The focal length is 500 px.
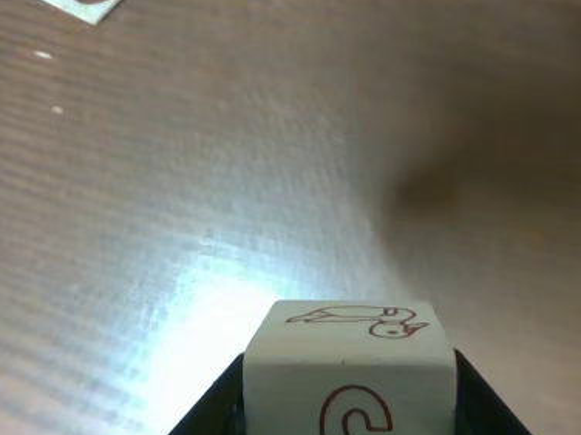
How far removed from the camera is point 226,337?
0.165 meters

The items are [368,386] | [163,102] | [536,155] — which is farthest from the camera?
[163,102]

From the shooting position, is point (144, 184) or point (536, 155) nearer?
point (536, 155)

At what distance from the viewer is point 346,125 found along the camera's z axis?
0.494 ft

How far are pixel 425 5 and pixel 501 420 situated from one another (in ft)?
0.391

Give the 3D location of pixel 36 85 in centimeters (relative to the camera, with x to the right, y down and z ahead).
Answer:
(-8.1, -4.3, 17.0)

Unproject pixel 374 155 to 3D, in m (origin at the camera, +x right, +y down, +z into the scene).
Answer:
(0.026, -0.019, 0.150)

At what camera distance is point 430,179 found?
0.147 metres

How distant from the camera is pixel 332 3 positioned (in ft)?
0.485

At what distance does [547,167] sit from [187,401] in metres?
0.136

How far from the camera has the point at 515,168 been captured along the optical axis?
0.465 ft

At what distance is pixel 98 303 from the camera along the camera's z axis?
17.3 centimetres

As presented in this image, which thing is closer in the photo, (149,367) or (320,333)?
(320,333)

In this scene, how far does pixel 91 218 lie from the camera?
17.0cm

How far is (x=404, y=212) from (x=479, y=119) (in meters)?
0.035

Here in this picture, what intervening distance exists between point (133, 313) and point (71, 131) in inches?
2.46

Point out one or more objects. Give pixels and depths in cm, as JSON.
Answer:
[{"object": "brown-marked cream block", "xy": [346, 384], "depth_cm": 7.0}, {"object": "worktop", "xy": [204, 303], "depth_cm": 16.5}]

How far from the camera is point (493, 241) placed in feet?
0.475
